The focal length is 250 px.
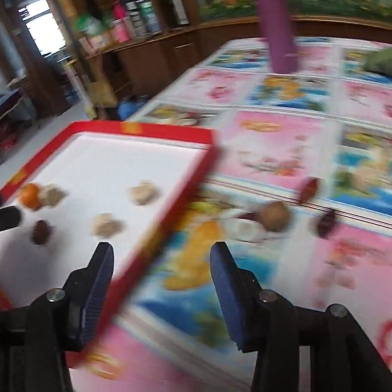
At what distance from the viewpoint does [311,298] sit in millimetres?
146

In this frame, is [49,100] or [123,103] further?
[49,100]

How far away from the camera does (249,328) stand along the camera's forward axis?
69 millimetres

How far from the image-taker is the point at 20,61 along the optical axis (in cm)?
254.6

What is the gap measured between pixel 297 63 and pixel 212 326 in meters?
0.443

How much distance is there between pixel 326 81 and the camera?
0.347m

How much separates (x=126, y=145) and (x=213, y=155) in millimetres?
129

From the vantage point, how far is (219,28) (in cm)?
117.1

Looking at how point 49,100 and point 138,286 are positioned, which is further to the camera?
point 49,100

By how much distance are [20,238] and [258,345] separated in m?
0.285

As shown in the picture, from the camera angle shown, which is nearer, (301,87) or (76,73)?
(301,87)

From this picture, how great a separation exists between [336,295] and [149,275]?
143 millimetres

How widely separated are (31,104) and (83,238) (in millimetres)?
3964

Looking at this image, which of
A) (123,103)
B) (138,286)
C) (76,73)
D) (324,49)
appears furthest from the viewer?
(76,73)

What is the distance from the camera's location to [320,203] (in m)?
0.198

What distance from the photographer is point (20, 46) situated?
2.340 m

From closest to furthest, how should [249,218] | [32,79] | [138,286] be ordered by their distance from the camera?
[138,286]
[249,218]
[32,79]

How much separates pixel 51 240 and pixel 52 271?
0.042m

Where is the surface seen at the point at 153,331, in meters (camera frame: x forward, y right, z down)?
(0.155, -0.027, 0.096)

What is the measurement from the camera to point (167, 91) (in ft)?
1.412

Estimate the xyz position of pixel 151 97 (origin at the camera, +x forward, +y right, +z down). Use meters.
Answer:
(1.674, -0.308, -0.715)

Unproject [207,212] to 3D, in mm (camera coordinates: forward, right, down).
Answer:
(223, 11, 15)

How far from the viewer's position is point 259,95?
0.355 meters
